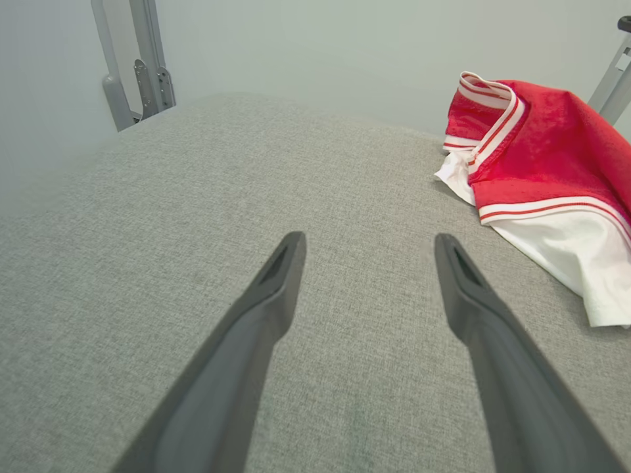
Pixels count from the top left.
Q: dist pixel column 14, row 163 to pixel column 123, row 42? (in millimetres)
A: 356mm
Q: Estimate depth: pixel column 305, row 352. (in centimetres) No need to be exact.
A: 18cm
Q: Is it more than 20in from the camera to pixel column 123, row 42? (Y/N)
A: Y
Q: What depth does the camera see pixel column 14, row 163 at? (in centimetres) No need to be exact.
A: 61cm
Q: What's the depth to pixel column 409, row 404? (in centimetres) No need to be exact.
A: 16cm
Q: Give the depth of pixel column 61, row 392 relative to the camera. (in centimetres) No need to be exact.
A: 17cm
